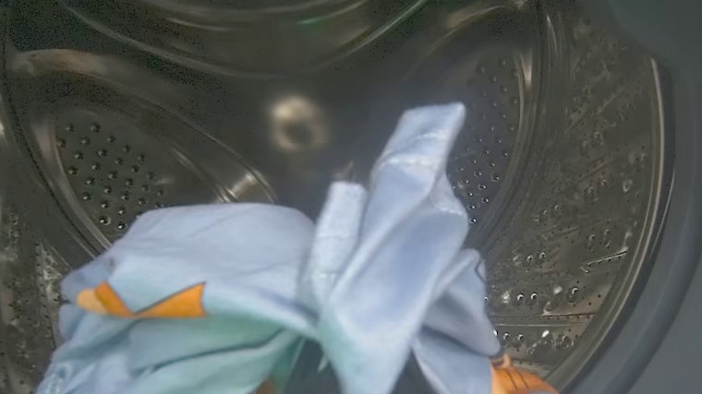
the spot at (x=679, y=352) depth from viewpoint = 15.7 centimetres
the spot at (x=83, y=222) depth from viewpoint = 36.5 centimetres
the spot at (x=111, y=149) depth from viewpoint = 37.5 centimetres
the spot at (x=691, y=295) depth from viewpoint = 15.4 centimetres
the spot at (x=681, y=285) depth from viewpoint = 16.1 centimetres
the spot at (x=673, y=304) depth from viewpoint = 16.3 centimetres
